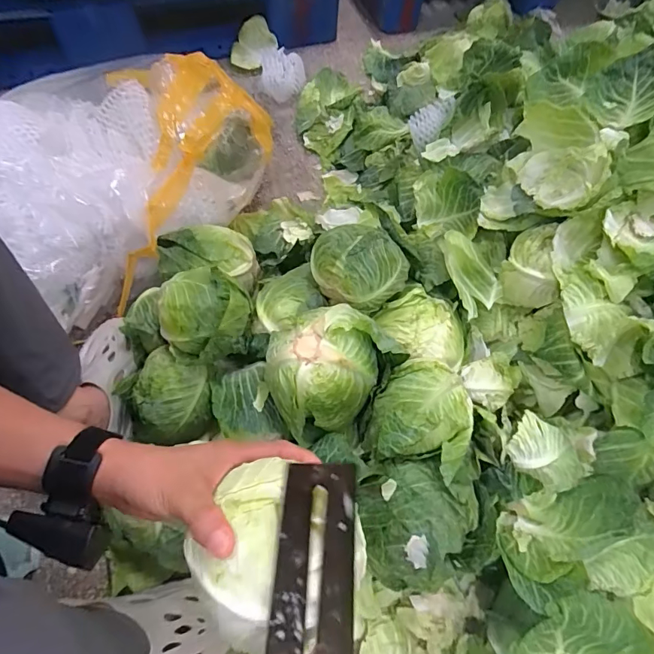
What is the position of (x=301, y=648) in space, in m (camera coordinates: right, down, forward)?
(-0.016, 0.197, 0.272)

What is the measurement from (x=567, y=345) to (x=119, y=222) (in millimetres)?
665

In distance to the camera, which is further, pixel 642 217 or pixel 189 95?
pixel 189 95

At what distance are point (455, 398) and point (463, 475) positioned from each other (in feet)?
0.336

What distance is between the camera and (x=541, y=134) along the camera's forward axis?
25.12 inches

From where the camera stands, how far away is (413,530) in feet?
1.701

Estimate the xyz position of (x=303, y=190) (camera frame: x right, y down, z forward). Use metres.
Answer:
(-0.047, -0.273, 0.892)

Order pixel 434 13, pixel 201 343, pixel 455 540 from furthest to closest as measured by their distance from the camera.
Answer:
pixel 434 13 → pixel 201 343 → pixel 455 540

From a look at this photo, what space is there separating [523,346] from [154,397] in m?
0.532

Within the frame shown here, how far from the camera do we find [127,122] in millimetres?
739

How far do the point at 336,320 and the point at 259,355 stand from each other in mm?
161

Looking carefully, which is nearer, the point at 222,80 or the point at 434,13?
the point at 222,80

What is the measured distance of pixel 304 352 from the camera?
538 mm

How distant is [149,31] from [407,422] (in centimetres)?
97.3

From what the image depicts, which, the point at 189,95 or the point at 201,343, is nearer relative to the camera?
the point at 201,343

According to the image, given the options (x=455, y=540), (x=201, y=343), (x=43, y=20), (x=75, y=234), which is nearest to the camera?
(x=455, y=540)

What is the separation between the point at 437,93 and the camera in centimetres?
86.5

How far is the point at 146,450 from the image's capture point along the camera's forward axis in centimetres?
34.7

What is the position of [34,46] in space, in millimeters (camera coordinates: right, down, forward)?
(-548, -527, 835)

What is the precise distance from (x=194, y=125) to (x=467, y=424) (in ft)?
1.944

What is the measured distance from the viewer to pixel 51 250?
0.640m

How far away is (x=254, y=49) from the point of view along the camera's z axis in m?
1.052

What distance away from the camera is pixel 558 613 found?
50.1cm
